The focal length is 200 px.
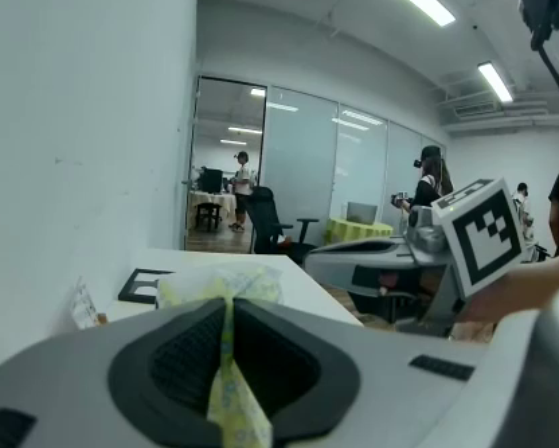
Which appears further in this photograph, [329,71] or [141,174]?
[329,71]

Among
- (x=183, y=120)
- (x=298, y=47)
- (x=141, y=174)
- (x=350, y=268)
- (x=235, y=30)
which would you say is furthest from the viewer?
(x=298, y=47)

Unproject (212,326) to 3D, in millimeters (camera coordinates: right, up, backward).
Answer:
(-31, -52, -92)

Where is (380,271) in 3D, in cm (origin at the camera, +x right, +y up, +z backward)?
(8.0, -3.7, -15.7)

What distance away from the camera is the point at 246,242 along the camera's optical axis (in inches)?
126.12

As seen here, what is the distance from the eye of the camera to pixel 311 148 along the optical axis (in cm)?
268.3

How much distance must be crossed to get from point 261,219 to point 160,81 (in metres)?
1.58

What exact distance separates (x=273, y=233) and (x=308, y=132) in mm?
1527

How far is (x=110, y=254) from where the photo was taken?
34.6 centimetres

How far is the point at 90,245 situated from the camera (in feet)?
0.84

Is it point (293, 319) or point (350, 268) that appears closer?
point (293, 319)

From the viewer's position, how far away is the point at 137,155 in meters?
0.46

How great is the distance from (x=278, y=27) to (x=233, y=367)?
3.28m

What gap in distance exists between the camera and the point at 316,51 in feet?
7.56

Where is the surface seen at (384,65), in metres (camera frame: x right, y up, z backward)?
(1.967, 2.591, -2.799)

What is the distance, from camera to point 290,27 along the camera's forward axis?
206.0cm

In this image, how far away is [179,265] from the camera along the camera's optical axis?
61.1cm

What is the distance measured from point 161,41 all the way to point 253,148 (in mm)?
2424

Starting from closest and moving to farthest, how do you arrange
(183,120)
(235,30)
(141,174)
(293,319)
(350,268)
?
(293,319) < (350,268) < (141,174) < (183,120) < (235,30)

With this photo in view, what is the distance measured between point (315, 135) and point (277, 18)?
1727 millimetres

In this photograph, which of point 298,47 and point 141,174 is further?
point 298,47

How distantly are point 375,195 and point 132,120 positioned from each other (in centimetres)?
355.3

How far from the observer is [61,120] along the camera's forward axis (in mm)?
137
